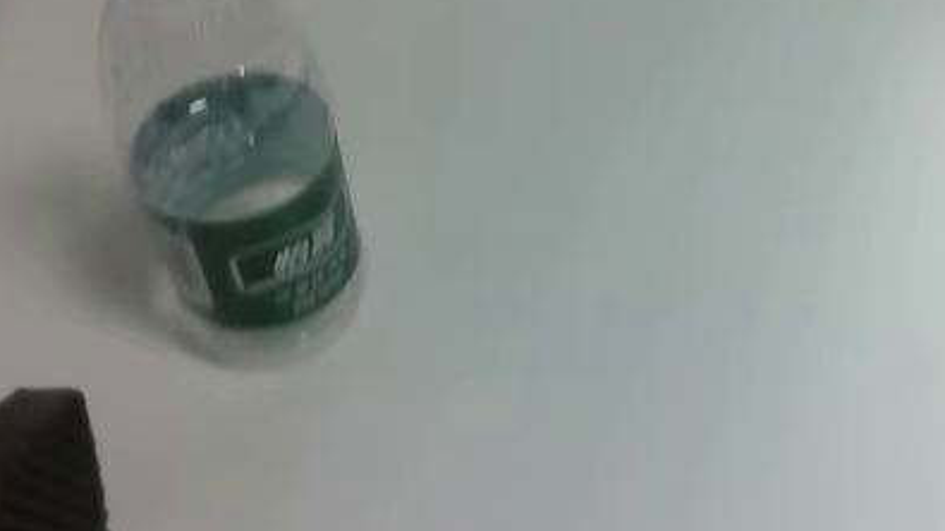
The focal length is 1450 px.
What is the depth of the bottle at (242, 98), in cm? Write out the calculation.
Real size ≈ 5.0 cm
Opposite edges: (119, 140), (319, 73)
Apparent size = sqrt((319 - 119)^2 + (140 - 73)^2) = 211 px
Depth = focal length * real size / apparent size = 1450 * 5.0 / 211 = 34.4 cm
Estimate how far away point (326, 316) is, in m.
0.40
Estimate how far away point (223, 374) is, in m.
0.41
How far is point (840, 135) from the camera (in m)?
0.49
